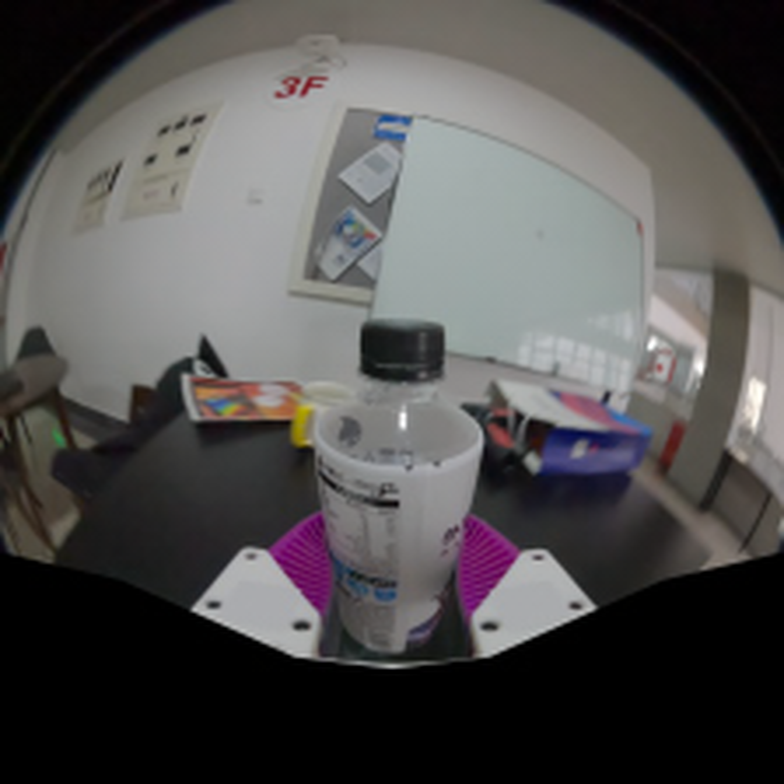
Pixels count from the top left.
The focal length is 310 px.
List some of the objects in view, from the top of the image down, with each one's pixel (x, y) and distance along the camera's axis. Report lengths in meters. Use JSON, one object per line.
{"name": "gray bulletin board", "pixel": [351, 134], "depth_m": 1.046}
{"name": "whiteboard", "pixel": [519, 260], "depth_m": 0.928}
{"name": "yellow cup", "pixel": [313, 400], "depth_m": 0.441}
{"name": "blue cardboard box", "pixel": [554, 432], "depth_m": 0.502}

